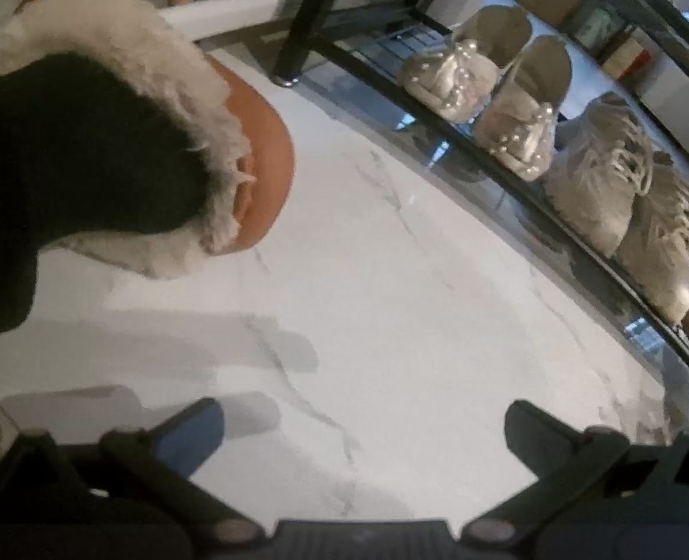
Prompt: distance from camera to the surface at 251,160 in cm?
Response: 18.5cm

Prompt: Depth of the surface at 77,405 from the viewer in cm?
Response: 16.8cm

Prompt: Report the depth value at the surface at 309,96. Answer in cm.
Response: 38.3cm

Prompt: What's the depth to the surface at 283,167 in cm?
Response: 19.9cm

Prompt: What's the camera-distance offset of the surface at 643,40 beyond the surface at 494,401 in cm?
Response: 168.4cm

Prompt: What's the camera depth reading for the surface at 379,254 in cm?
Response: 30.2cm

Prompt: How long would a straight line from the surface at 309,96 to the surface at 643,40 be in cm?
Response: 283.0cm

